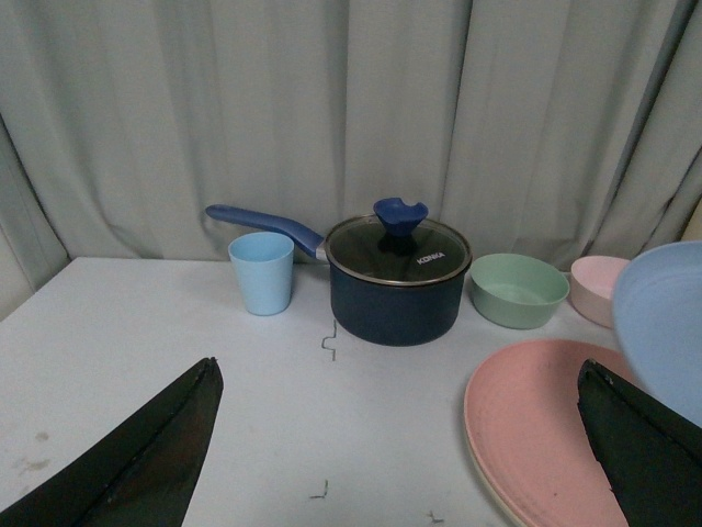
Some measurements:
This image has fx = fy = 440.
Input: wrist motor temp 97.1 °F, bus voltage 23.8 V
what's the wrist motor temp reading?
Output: 97.1 °F
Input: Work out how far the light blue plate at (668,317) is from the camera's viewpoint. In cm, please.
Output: 33.9 centimetres
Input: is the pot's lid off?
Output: No, it's on
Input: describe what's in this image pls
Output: A white table in front of pale grey curtains holds a light blue cup, a dark blue lidded pot, green and pink bowls, and pink and light blue plates, with two dark gripper fingers in the foreground.
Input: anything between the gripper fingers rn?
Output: No, nothing gripped
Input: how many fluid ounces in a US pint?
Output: 16 fl oz
